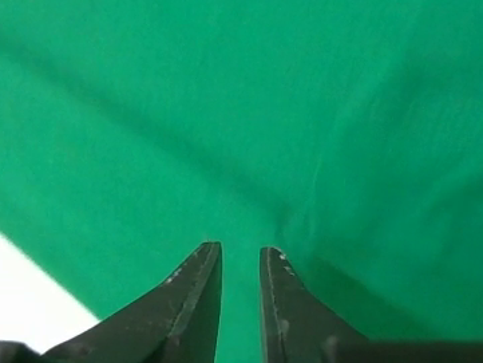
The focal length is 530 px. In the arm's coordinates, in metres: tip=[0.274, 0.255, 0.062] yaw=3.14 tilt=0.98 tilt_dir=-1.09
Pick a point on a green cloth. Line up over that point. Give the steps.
Green cloth: at (410, 81)
Where the gripper would land: (320, 242)
Error right in the picture ≈ 0.033 m
Error up in the picture ≈ 0.054 m
Picture right, in the arm's axes = (cos(yaw), sin(yaw)) = (cos(3.14), sin(3.14)) = (-1.000, 0.002)
Picture up, in the arm's axes = (-sin(yaw), cos(yaw)) = (-0.002, -1.000)
Move = error right · picture right + error up · picture up = 0.033 · (-1.000, 0.002) + 0.054 · (-0.002, -1.000) = (-0.033, -0.054) m
Goal = tip + move = (0.274, 0.255) + (-0.033, -0.054) = (0.241, 0.201) m
Distance to move = √((-0.033)² + (-0.054)²) = 0.063 m
Lined up already (within 0.02 m)? 0.063 ≥ 0.02, so no
